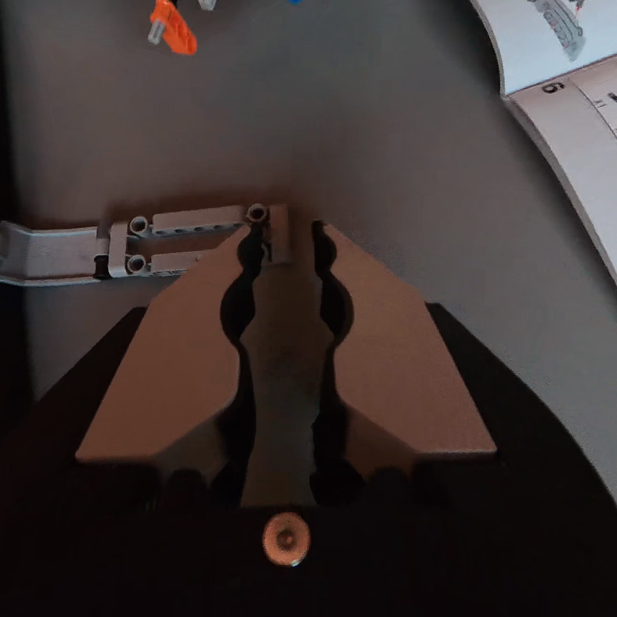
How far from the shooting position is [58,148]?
0.175 m

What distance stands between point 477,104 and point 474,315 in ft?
0.278

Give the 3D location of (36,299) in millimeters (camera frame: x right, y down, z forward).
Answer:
(-114, -5, 164)

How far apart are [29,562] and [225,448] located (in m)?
0.030

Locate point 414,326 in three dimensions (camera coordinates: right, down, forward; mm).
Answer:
(23, 3, 90)

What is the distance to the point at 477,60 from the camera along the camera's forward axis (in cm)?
15.6

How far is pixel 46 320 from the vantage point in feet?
0.531

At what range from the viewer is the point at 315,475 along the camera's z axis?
14.3 cm

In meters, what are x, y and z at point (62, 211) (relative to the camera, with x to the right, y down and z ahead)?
(-0.109, -0.043, 0.169)

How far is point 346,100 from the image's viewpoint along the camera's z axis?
0.529 ft

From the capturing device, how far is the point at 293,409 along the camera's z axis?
0.480 ft

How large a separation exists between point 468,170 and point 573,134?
35 mm

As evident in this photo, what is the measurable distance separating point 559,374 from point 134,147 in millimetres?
188

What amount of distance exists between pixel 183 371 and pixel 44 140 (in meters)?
0.167

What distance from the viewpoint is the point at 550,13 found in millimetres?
139

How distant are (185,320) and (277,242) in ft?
0.226

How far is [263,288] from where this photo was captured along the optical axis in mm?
154

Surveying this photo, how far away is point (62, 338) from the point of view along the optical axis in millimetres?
160
